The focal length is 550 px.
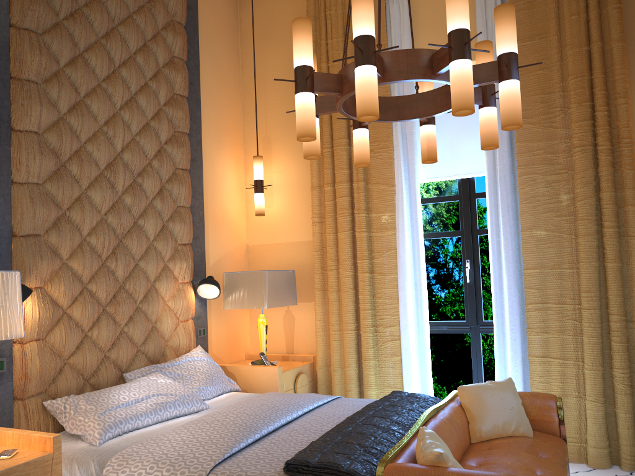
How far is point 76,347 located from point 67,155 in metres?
1.15

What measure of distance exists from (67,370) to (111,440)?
57 cm

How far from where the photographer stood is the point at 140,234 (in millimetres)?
3789

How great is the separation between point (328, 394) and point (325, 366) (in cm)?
23

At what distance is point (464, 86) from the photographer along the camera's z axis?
2.08 metres

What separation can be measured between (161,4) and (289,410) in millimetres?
3113

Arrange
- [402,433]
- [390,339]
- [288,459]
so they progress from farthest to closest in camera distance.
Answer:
[390,339] > [402,433] > [288,459]

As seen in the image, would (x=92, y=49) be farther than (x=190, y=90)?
No

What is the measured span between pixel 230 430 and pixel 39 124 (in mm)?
2023

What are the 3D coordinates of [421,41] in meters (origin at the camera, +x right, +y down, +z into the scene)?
(0.85, -1.70, 4.50)

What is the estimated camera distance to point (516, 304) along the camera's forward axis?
3961 mm

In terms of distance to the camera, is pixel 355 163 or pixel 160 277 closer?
pixel 355 163

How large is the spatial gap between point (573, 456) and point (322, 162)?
9.54ft

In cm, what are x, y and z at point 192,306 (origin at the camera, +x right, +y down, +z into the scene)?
(-96, 44, 424)

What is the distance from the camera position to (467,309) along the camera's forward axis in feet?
14.8

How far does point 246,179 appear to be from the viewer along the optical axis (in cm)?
519

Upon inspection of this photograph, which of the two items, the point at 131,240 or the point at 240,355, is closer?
the point at 131,240

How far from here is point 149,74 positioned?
3.99 meters

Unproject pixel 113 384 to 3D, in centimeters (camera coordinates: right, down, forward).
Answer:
(-130, 86, 349)

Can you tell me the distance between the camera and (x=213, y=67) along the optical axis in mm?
4862

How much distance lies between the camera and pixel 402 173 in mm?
4376

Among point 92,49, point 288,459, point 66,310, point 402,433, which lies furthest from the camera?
point 92,49

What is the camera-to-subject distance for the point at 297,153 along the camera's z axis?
195 inches
